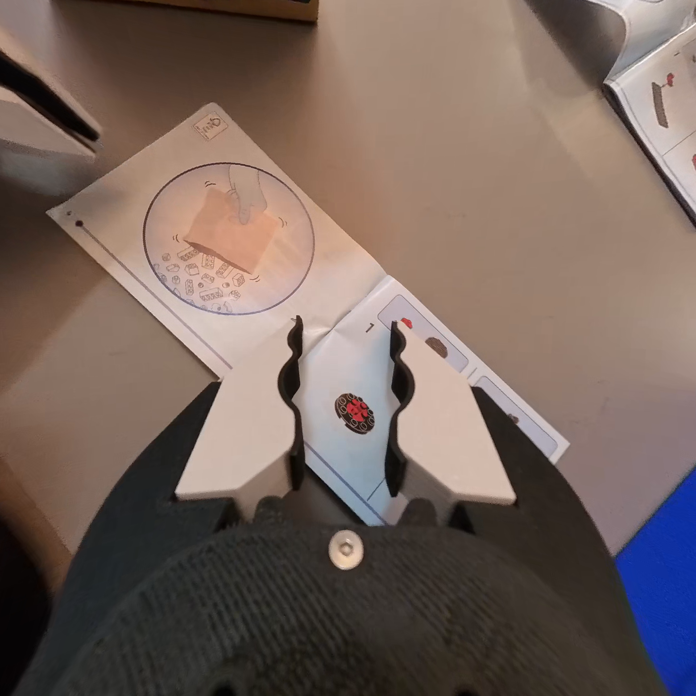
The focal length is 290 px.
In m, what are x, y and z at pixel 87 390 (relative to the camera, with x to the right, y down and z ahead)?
(-0.119, 0.020, 0.134)

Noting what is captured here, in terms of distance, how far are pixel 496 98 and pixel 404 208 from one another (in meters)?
0.112

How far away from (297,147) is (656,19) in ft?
0.897

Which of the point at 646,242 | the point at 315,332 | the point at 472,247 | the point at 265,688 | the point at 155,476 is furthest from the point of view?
the point at 646,242

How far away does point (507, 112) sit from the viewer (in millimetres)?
199

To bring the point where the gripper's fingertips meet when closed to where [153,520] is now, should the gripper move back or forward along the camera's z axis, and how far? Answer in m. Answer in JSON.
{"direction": "back", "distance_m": 0.095}

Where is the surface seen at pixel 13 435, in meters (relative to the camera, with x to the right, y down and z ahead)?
(-0.145, 0.038, 0.126)

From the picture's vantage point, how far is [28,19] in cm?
14.7

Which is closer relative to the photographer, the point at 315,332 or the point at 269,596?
the point at 269,596

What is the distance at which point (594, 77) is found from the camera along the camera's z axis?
0.717 feet

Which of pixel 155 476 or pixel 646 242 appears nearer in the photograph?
pixel 155 476

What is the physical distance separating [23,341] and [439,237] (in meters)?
0.217

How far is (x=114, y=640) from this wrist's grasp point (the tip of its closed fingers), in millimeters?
129

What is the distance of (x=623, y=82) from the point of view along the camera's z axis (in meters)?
0.215

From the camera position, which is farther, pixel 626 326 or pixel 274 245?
pixel 626 326

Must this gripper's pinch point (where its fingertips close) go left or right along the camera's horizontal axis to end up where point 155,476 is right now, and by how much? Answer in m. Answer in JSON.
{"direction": "left", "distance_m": 0.043}

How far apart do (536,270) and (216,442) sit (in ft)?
0.677

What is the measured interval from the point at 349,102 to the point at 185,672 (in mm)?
238

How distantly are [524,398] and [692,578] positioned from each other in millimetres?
108

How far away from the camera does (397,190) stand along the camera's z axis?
177 mm

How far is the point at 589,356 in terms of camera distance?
188 mm

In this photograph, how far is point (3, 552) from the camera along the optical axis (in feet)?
0.403

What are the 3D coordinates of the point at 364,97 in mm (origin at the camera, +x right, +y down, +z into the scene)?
(10, -154, 180)

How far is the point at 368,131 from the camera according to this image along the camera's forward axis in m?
0.177

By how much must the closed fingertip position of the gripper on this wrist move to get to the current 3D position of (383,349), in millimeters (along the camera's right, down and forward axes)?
(19, 16, 6)

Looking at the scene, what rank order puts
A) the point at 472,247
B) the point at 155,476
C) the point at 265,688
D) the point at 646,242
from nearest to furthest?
the point at 265,688 → the point at 155,476 → the point at 472,247 → the point at 646,242

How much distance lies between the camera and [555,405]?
179mm
